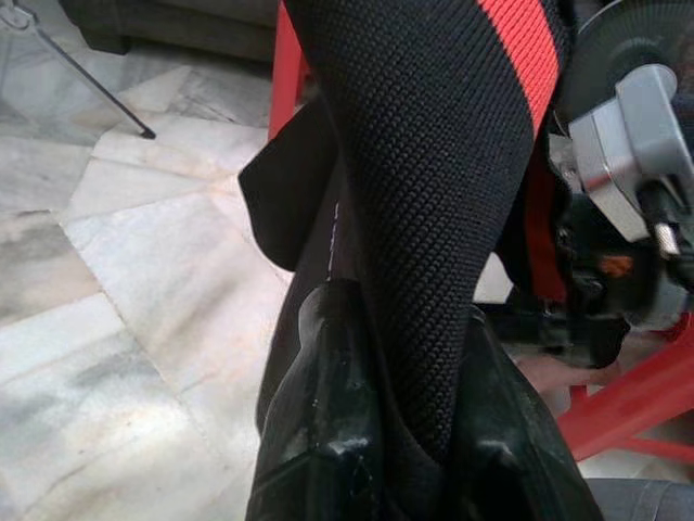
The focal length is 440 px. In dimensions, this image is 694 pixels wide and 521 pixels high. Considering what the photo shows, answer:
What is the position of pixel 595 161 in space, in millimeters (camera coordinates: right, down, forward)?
(72, -29, 129)

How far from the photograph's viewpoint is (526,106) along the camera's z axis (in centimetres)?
6.3

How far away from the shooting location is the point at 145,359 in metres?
0.845

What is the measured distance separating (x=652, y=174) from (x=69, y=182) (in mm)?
1260

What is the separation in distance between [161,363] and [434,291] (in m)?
0.894

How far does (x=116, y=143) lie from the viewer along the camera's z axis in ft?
3.928

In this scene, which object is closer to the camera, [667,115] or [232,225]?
[667,115]

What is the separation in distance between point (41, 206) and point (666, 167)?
1.236m

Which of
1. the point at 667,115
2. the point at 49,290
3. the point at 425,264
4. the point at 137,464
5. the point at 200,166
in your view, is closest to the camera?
the point at 425,264

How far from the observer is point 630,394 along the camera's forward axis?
0.680 metres

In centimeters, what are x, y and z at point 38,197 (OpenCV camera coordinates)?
(-75.6, -15.1, 105.4)

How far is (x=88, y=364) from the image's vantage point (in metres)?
0.826

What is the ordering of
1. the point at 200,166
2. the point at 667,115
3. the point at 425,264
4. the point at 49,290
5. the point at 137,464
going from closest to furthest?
the point at 425,264 → the point at 667,115 → the point at 137,464 → the point at 49,290 → the point at 200,166

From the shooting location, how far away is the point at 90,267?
953mm

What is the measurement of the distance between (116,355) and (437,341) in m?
0.928

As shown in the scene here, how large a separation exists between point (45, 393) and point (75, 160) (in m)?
0.638

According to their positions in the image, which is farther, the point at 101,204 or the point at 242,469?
the point at 101,204

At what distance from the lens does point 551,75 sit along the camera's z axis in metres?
0.066

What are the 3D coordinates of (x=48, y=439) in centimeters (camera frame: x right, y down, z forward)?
(-51.6, 30.5, 74.3)

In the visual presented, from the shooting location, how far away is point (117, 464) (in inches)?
28.83

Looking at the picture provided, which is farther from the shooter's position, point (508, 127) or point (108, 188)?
point (108, 188)

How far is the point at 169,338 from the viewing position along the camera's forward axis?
0.878m

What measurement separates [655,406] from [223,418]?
703 millimetres
